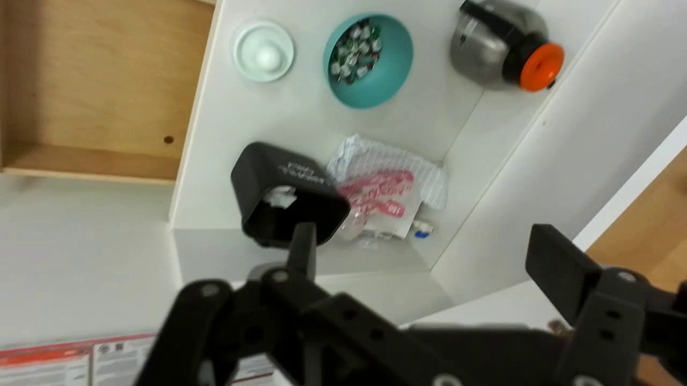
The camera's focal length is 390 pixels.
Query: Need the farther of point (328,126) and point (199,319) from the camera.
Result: Point (328,126)
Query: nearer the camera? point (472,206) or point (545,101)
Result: Point (545,101)
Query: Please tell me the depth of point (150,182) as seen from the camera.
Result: 81.8 cm
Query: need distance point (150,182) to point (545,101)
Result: 83.4 cm
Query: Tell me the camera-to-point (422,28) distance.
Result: 74.9 cm
